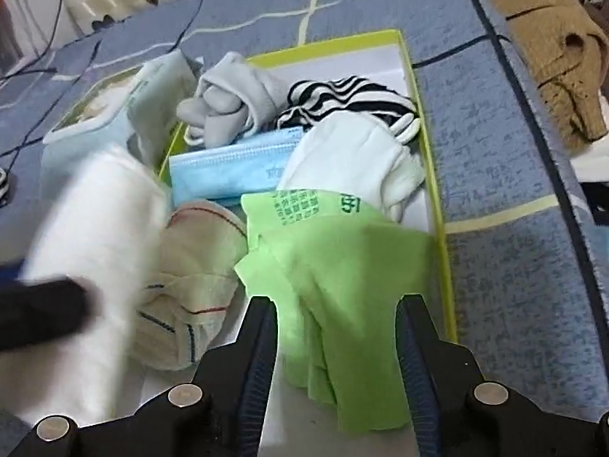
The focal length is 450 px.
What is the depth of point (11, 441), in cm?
18.3
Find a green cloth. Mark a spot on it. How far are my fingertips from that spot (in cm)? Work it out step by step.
Where the fingertips would meet: pixel (336, 316), depth ≈ 12.9 cm
Green cloth: pixel (335, 268), depth ≈ 16.2 cm
Forward = object depth - fingertip depth = 16.2 - 12.9 = 3.3 cm
Right of the fingertips ≈ 0.0 cm
Down from the fingertips ≈ -0.9 cm
Straight-line distance = √(forward² + right² + down²) = √(3.3² + 0.0² + (-0.9)²) = 3.4 cm
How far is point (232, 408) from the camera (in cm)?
7.6
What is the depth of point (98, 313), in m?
0.123
